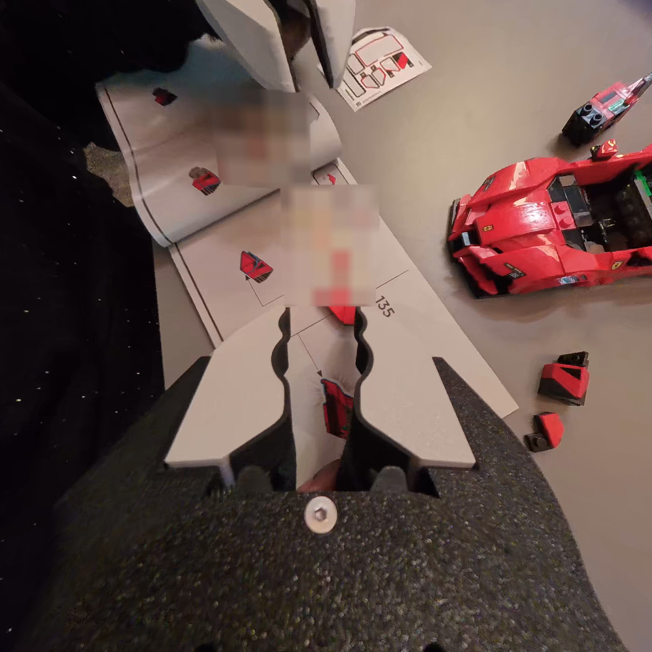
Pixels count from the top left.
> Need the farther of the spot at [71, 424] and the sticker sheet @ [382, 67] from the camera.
The sticker sheet @ [382, 67]
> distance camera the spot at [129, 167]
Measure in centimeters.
18.1cm
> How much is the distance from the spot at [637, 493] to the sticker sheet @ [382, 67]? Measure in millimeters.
296mm
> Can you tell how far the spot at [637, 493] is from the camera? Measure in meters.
0.129m
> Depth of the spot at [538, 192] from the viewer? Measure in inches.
5.6in
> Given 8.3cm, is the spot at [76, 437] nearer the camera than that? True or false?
False
